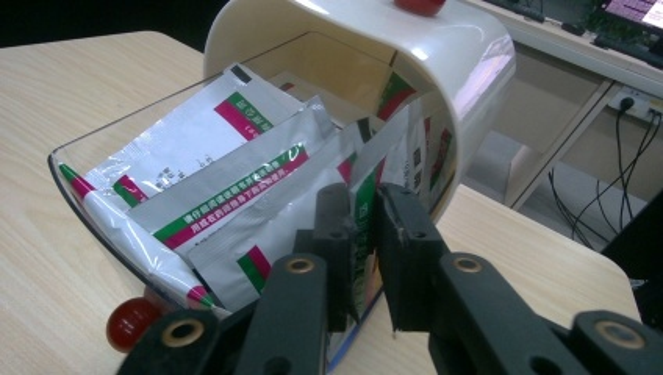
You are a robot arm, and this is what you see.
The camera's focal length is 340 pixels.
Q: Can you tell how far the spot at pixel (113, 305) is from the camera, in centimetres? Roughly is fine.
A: 23 centimetres
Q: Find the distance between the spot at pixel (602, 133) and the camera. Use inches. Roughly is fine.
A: 49 inches
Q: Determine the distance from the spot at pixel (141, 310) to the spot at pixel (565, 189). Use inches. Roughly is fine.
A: 83 inches
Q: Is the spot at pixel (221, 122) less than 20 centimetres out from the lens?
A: yes
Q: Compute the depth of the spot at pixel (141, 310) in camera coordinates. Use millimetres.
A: 107 millimetres
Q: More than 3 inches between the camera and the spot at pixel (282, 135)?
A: yes
